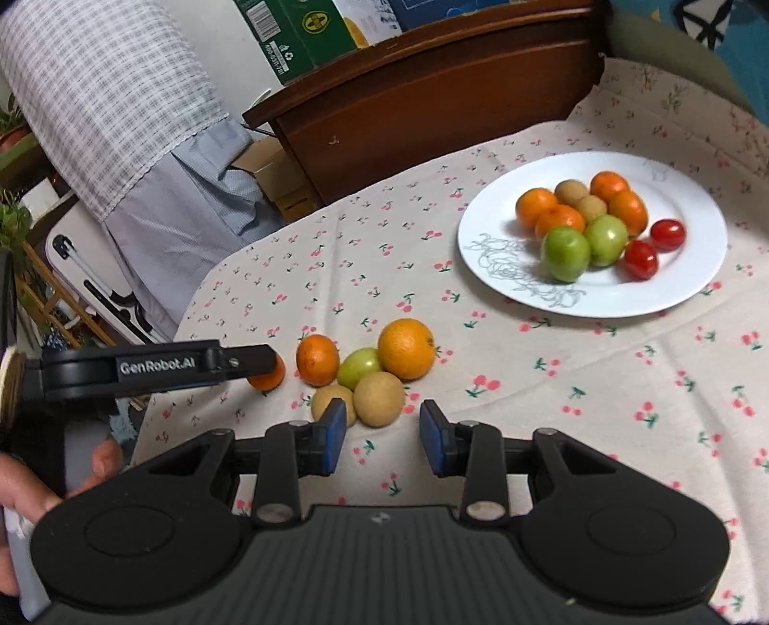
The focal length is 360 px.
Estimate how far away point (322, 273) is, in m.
0.33
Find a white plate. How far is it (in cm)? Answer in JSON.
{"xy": [503, 255], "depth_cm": 22.7}
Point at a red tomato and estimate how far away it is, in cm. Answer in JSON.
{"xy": [668, 233], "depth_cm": 16.2}
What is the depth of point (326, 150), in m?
0.44
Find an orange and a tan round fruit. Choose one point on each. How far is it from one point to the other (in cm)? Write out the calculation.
Orange: at (407, 345), depth ≈ 18.6 cm
Tan round fruit: at (380, 395), depth ≈ 17.9 cm
Difference across the image ≈ 2.9 cm
Depth difference = 18.6 − 17.9 = 0.7 cm
Straight-line distance = √(difference across the image² + depth difference²) = √(2.9² + 0.7²) = 3.0 cm
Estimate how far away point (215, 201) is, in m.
0.59
